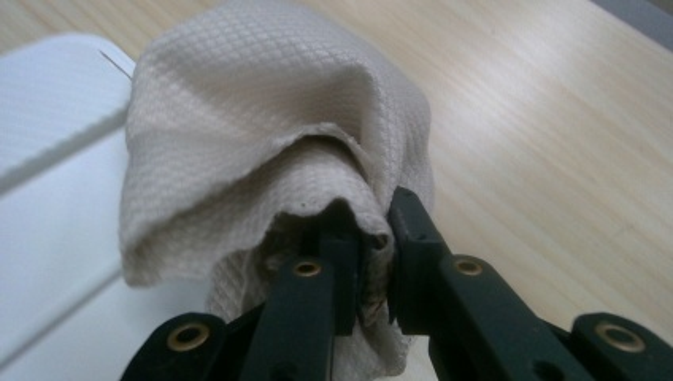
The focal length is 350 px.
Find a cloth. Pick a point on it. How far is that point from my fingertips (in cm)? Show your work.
Where the fingertips would meet: at (363, 210), depth ≈ 11.2 cm
Cloth: at (278, 121), depth ≈ 9.0 cm
Ahead = object depth - fingertip depth = 9.0 - 11.2 = -2.2 cm
Right of the fingertips ≈ -2.4 cm
Down from the fingertips ≈ -2.5 cm
Distance = √(ahead² + right² + down²) = √((-2.2)² + (-2.4)² + (-2.5)²) = 4.1 cm
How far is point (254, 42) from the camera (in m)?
0.08
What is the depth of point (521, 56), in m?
0.20
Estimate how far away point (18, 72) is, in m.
0.10
